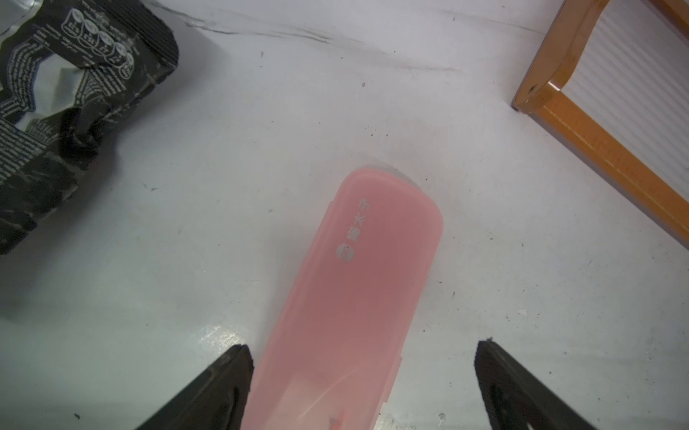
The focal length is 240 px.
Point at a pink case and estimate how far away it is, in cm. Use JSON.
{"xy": [326, 371], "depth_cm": 14.9}
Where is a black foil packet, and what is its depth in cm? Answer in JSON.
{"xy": [87, 54], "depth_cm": 12.2}
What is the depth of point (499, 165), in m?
0.189
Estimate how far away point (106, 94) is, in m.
0.123
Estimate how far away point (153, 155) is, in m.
0.144
